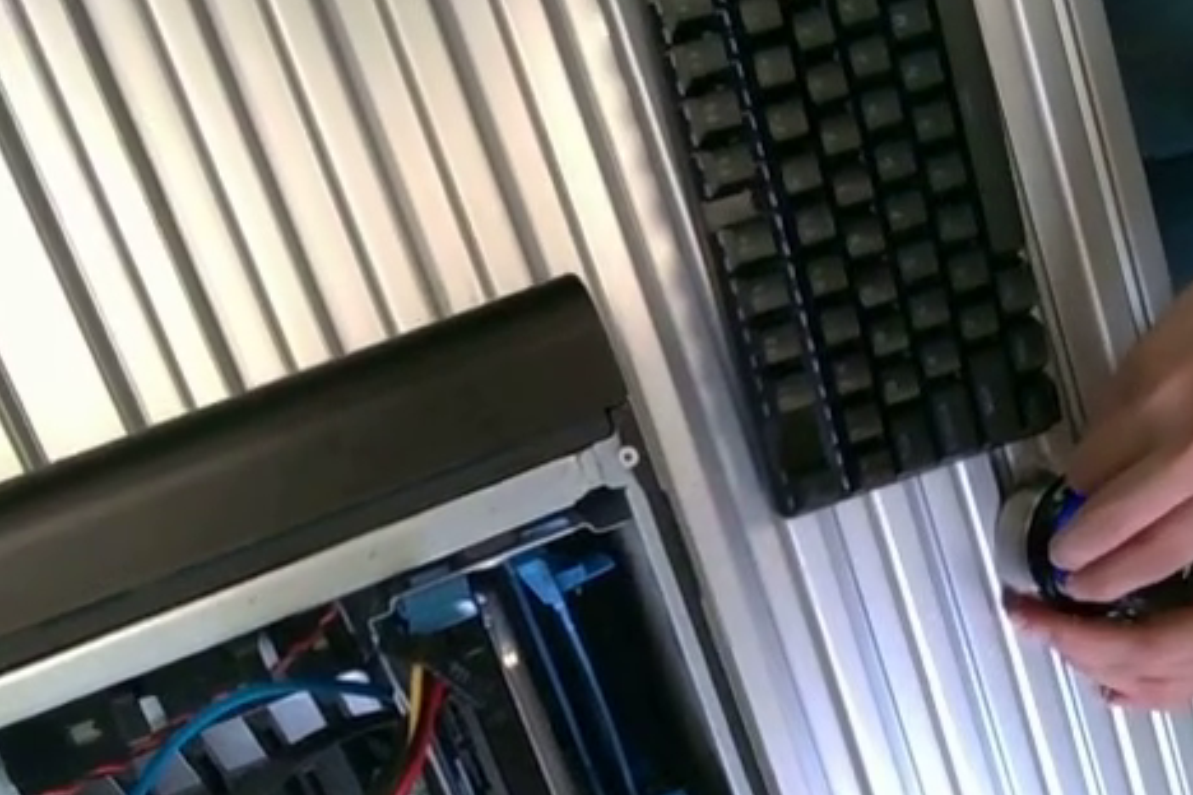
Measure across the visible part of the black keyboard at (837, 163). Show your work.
Actual span ≈ 11.8 cm
Opposite edges: (698, 195), (999, 127)
Apparent span = sqrt((999 - 698)^2 + (195 - 127)^2) = 309 px
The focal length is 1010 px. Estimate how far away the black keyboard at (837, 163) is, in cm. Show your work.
Depth = focal length * actual span / apparent span = 1010 * 11.8 / 309 = 38.6 cm
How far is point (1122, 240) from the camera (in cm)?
43.1
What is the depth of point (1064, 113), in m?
0.41
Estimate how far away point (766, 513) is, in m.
0.41
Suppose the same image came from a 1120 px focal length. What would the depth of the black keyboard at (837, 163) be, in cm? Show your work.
Depth = focal length * actual span / apparent span = 1120 * 11.8 / 309 = 42.8 cm
